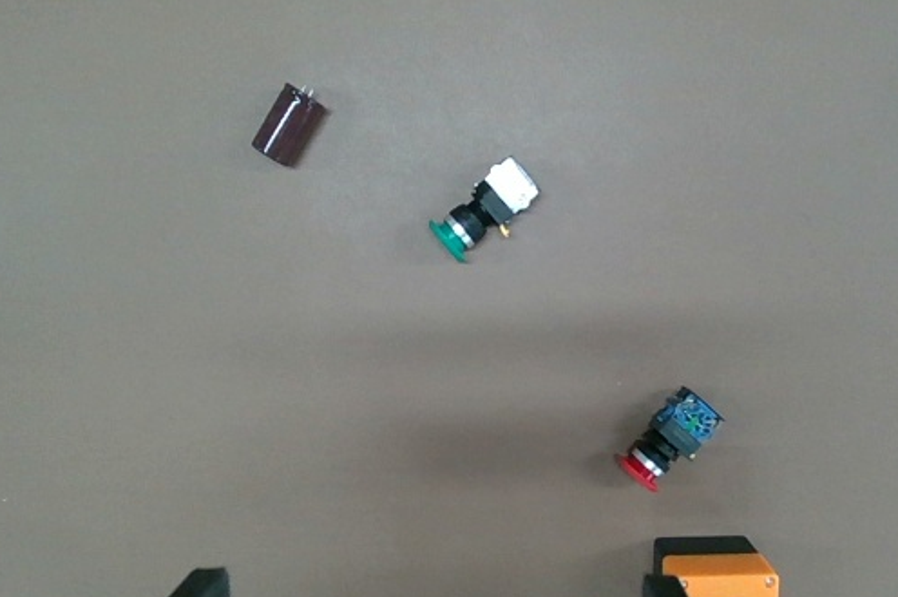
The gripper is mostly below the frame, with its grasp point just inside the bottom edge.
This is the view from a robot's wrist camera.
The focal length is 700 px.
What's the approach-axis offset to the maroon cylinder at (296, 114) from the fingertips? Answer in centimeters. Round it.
About 35 cm along the axis.
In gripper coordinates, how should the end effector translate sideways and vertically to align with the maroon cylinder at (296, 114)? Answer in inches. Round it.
It's 5 in left and 7 in up in the gripper's frame.
